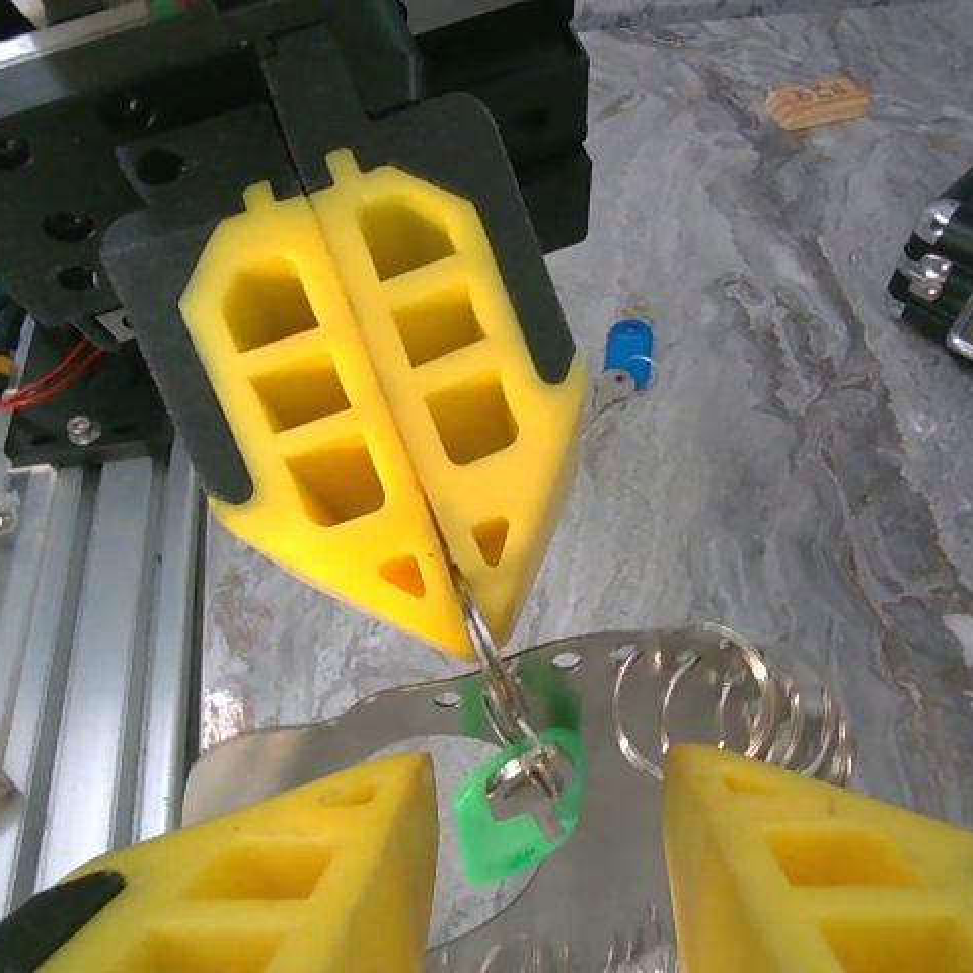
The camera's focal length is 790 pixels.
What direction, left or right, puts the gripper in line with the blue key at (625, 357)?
Right
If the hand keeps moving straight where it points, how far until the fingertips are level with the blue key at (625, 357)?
30.7cm
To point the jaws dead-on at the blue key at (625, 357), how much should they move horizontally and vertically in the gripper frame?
Right: 4.1cm, then down: 3.6cm
